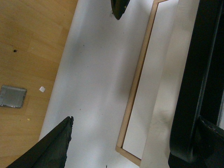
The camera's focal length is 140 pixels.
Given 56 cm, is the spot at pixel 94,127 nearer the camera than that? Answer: yes
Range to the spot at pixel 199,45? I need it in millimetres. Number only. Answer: 96
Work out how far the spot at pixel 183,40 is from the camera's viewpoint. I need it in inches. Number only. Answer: 4.9
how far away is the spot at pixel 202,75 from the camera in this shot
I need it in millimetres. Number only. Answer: 89
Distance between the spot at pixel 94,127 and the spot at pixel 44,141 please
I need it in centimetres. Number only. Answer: 18.3
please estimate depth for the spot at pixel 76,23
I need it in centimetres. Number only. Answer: 21.9
